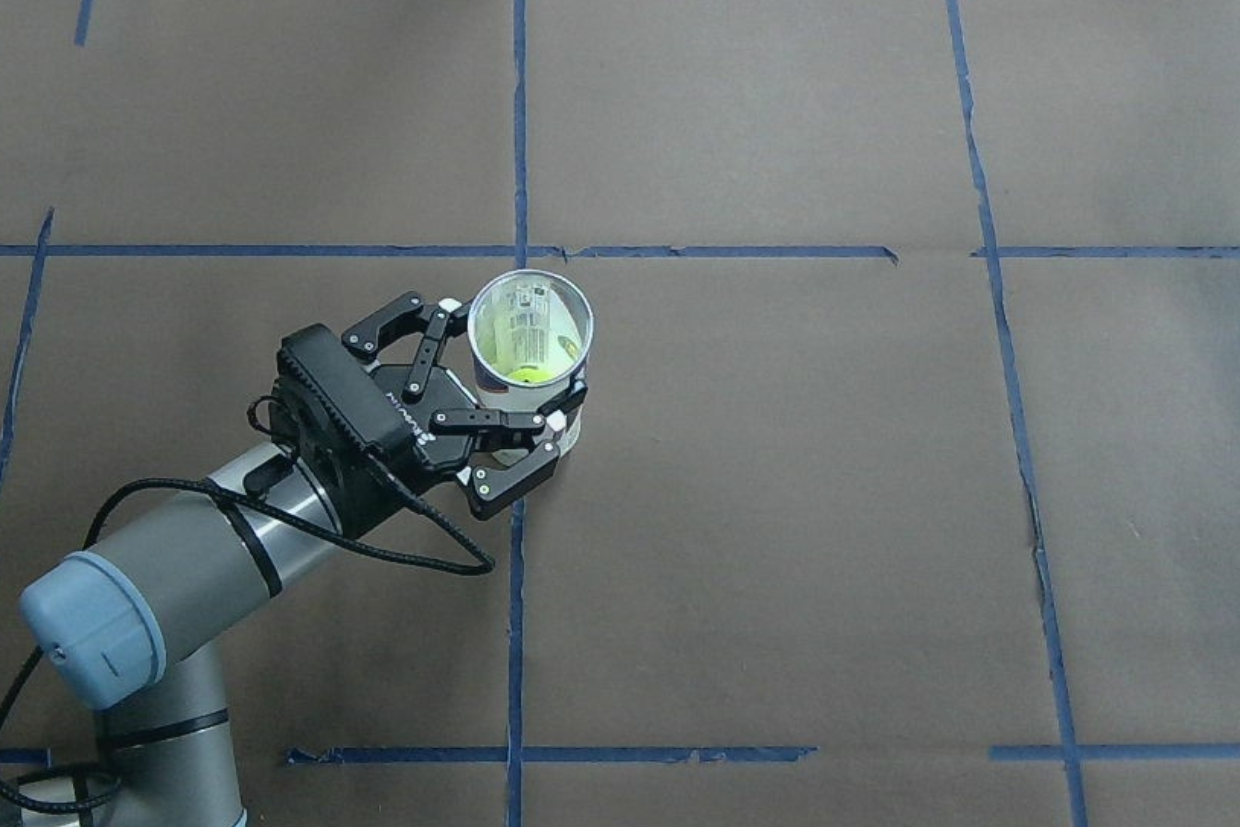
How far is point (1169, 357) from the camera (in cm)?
86.5
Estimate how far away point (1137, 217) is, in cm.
91.0
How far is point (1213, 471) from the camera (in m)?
0.83
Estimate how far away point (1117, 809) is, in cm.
74.8
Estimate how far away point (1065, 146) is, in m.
0.94
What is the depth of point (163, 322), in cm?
86.7
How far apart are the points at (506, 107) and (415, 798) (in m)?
0.57
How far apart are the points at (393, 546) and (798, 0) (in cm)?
61.9
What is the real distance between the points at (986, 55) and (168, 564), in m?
0.83
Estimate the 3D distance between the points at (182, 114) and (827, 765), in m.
0.75
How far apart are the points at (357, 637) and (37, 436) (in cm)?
30.0
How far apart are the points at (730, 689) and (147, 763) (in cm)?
39.8
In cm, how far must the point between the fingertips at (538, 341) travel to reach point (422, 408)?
9.4
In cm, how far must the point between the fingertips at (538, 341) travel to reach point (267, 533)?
21.4
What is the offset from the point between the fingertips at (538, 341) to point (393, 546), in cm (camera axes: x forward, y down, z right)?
13.8, 15.2, -11.2
